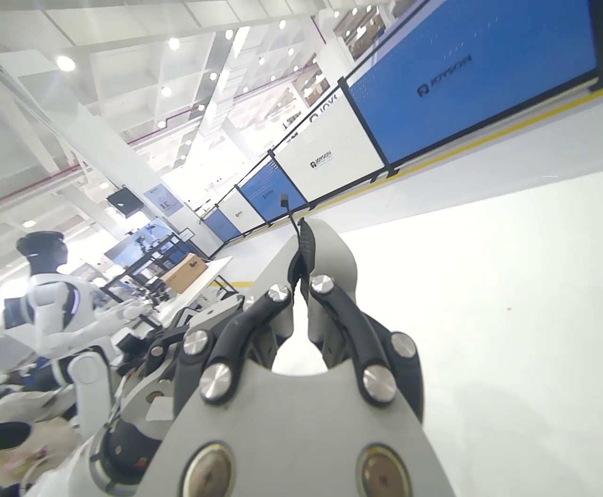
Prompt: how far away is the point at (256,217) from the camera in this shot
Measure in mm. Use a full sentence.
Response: The distance from the camera to the point at (256,217) is 4191 mm.

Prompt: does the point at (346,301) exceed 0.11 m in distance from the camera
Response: No.

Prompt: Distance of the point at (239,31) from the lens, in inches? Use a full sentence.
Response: Seen from the camera, the point at (239,31) lies at a depth of 156.8 in.

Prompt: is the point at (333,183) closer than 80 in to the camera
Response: No.

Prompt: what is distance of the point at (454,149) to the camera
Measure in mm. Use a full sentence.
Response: Along the camera's viewing axis, the point at (454,149) is 2003 mm out.

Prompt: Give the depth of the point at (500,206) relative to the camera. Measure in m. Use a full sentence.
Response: Along the camera's viewing axis, the point at (500,206) is 0.341 m out.

